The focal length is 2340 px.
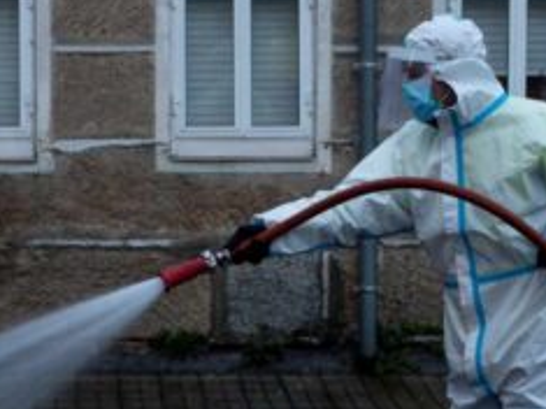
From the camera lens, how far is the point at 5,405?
9987 millimetres

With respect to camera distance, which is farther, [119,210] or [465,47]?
[119,210]

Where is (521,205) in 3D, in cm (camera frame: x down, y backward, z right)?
(0, -686, 73)

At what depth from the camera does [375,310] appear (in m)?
12.7

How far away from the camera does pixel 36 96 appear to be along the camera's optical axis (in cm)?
1275

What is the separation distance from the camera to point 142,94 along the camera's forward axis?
42.0 ft

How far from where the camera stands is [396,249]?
1287 cm

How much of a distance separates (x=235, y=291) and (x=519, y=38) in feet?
6.89

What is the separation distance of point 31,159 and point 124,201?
556 millimetres

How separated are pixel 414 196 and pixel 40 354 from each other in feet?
5.53

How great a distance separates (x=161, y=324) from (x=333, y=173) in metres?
1.26

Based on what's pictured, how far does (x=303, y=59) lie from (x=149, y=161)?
3.34 feet

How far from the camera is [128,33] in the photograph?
12.8 m

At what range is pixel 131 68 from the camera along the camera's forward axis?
1279 centimetres

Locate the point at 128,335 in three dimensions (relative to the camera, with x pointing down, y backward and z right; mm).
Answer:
(710, -12631, -779)

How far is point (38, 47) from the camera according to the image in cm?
1273

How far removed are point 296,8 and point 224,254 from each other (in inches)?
241

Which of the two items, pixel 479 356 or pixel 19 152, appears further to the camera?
pixel 19 152

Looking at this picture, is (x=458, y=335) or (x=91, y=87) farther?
(x=91, y=87)

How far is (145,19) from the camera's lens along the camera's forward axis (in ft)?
41.9

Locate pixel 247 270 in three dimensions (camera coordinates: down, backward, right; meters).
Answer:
(0.36, -12.71, -0.14)
